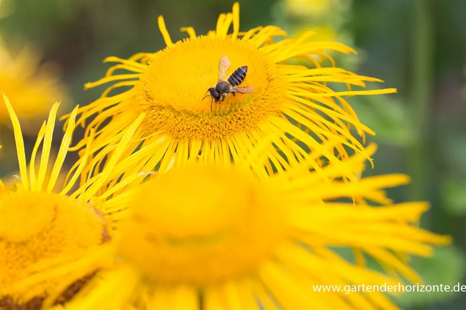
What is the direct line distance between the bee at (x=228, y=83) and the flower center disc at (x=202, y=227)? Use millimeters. I'd say 60 mm.
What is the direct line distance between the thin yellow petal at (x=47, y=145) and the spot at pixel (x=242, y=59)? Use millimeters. I'd say 52 mm.
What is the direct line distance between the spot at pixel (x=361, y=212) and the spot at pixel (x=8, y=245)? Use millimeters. I'd say 68 mm.
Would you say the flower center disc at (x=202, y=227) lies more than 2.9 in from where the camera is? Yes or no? yes
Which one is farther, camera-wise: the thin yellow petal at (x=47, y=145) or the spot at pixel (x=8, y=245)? It would be the thin yellow petal at (x=47, y=145).
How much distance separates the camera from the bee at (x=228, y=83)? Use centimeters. It's 19.2 cm away.
